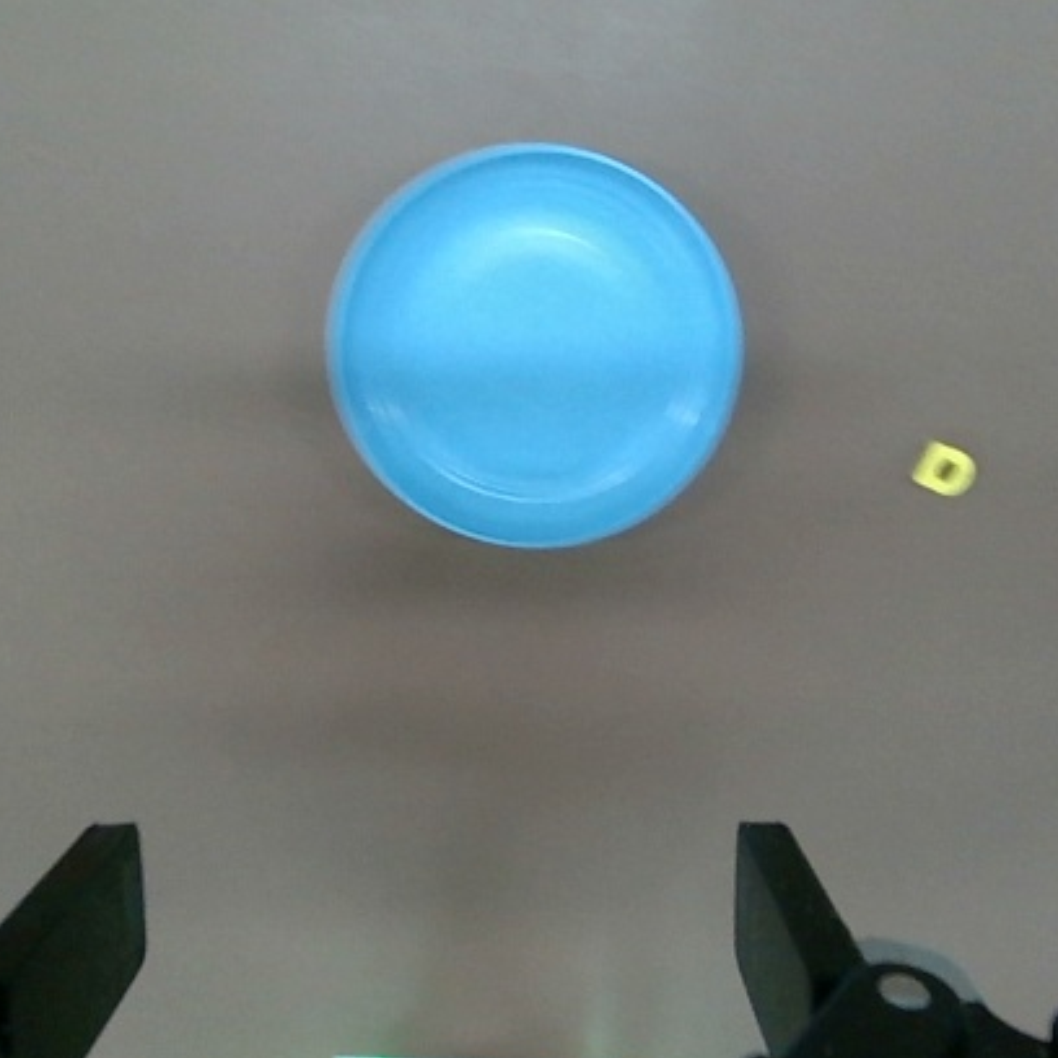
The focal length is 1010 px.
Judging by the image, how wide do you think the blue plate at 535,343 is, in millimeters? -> Around 199 mm.
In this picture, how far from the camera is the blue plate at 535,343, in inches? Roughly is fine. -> Around 20 in.
